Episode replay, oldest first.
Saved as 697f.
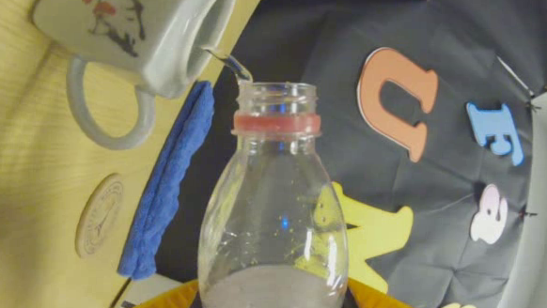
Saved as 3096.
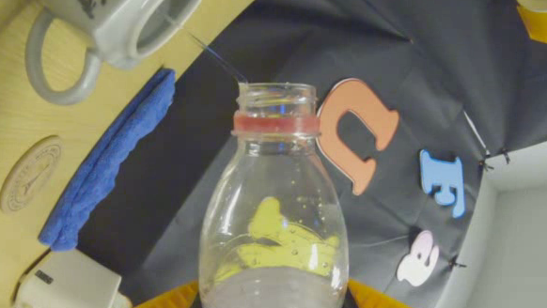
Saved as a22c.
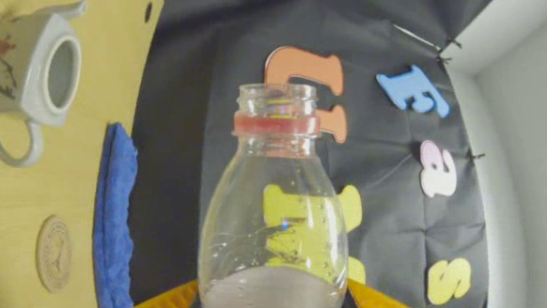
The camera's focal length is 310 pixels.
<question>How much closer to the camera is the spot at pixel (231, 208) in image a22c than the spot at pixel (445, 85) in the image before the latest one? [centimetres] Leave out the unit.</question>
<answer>104</answer>
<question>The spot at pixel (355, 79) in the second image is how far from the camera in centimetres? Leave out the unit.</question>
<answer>94</answer>
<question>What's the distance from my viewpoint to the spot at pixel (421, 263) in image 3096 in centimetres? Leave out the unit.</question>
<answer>103</answer>
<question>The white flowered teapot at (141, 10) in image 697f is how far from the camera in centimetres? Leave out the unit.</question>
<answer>9</answer>
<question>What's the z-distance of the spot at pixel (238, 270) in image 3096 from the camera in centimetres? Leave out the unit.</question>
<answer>10</answer>
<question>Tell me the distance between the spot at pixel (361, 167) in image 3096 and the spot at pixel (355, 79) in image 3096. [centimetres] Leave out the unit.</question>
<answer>32</answer>
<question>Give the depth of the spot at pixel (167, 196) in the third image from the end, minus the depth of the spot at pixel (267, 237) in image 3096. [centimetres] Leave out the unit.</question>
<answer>41</answer>
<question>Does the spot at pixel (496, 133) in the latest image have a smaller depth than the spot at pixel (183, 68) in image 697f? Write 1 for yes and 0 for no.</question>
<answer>0</answer>
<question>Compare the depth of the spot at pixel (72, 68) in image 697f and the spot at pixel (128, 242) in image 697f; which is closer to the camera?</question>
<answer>spot at pixel (72, 68) in image 697f</answer>
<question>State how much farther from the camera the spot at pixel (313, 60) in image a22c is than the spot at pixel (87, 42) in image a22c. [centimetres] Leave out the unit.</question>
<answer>64</answer>
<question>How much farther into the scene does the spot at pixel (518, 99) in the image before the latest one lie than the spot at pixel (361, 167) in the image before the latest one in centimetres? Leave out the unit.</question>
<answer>14</answer>
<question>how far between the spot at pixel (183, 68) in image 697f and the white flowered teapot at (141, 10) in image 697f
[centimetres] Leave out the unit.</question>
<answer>3</answer>
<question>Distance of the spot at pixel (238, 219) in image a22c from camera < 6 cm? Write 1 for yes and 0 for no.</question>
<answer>0</answer>
